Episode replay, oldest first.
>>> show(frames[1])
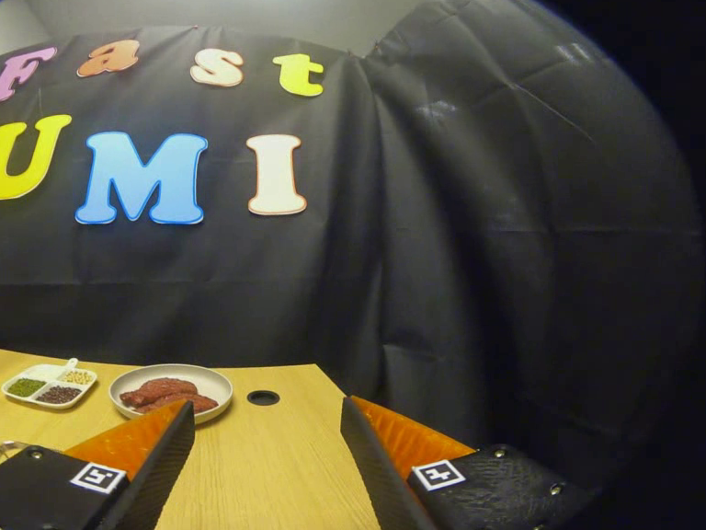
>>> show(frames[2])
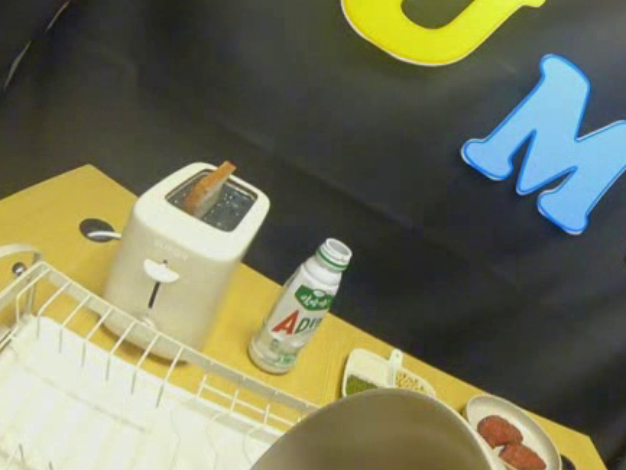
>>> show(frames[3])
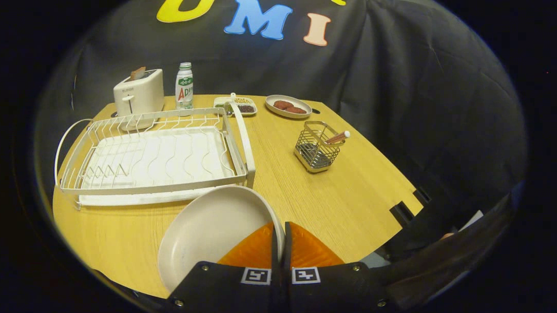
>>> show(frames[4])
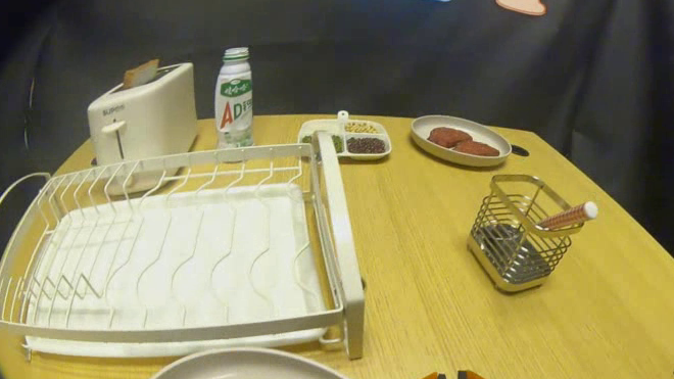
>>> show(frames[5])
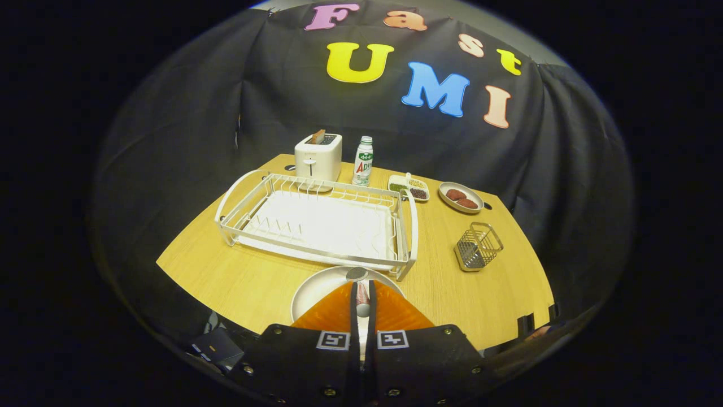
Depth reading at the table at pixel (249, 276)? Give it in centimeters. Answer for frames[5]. ~29.5 centimeters.
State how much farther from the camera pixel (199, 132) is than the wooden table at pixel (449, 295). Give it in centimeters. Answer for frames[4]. ~31.1 centimeters.
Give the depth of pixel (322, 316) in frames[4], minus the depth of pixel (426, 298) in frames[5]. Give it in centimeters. -11.9 centimeters.
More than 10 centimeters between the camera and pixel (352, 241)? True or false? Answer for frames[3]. True.
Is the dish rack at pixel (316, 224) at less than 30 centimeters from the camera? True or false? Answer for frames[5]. False.
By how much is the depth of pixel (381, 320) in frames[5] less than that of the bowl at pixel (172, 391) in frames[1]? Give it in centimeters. 27.0 centimeters.
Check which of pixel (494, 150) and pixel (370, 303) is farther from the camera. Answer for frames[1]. Pixel (370, 303).
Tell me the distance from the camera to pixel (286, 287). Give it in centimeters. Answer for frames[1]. ~77.1 centimeters.
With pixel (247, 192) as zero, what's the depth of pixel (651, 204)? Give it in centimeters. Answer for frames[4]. ~24.5 centimeters.
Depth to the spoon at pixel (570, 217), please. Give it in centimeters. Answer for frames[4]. ~19.4 centimeters.
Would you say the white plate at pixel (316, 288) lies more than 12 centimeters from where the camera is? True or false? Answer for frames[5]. True.
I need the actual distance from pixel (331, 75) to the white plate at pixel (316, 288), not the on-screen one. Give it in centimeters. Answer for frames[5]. ~96.1 centimeters.
